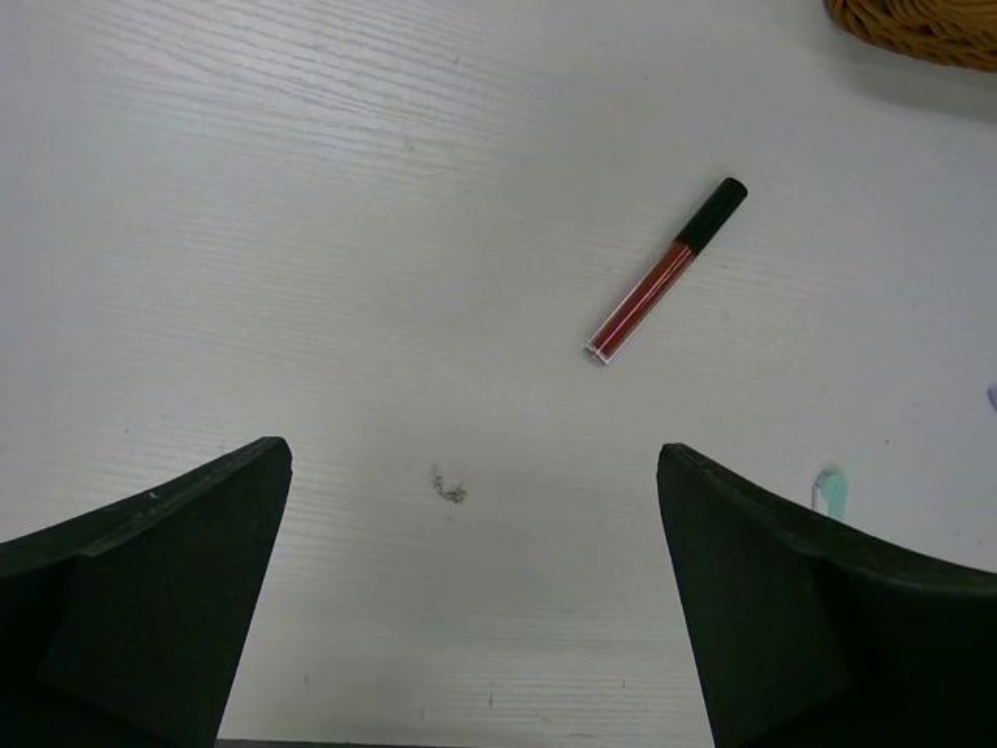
how far is the hand from the red lip gloss tube located at x=728, y=195 at the finger tips
Tell me briefly. Answer: Around 8 inches to the red lip gloss tube located at x=728, y=195.
